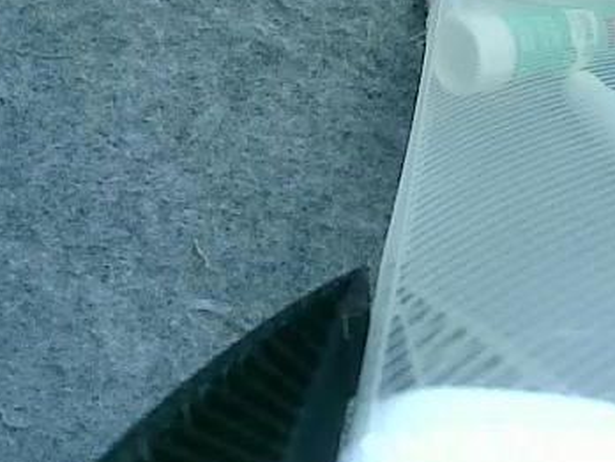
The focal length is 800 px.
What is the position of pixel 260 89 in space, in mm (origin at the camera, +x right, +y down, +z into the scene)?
(-15, -46, 262)

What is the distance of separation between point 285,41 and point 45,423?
148 mm

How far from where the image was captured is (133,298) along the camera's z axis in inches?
10.74

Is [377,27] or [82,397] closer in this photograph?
[377,27]

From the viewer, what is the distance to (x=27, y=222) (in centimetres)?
27.3

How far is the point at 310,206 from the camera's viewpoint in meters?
0.26

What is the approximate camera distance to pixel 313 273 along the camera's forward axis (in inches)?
10.48

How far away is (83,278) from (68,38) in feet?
0.26

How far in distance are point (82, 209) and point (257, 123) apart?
0.06m

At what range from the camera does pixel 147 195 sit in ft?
0.88

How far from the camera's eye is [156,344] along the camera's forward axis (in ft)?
0.90

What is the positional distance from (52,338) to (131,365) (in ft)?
0.09

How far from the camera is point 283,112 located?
0.26m

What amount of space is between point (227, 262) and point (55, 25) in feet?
0.31

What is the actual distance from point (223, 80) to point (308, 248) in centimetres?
6.2

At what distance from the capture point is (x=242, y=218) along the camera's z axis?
0.27 m

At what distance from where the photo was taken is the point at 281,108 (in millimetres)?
262

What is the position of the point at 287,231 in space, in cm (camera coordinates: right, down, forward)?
(-0.7, 0.0, 26.6)

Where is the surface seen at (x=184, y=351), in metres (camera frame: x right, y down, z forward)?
(-0.040, 0.039, 0.273)
